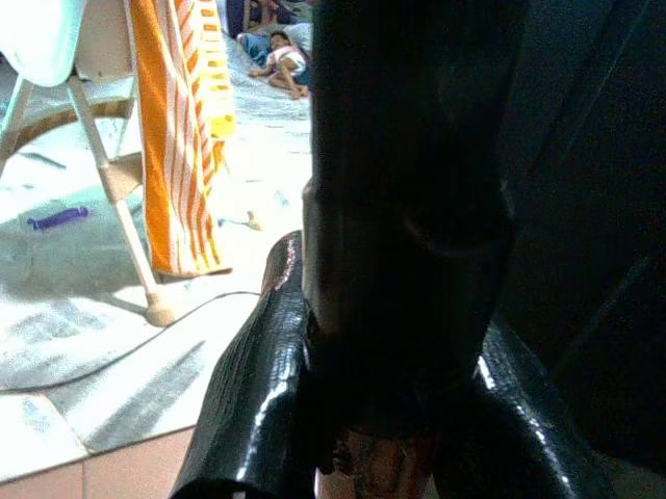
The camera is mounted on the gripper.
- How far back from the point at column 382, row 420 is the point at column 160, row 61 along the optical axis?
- By about 82.1 cm.
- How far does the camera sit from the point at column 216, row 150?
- Depth: 119.3 cm.
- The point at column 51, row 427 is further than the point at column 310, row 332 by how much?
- 76.1 cm farther.
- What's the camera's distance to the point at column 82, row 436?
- Roughly 81.9 cm.
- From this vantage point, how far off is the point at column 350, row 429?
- Maybe 6.3 cm.
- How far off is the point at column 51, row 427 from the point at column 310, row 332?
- I'd say 99.6 cm.
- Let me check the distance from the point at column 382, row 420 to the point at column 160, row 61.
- Straight line: 99.0 cm.
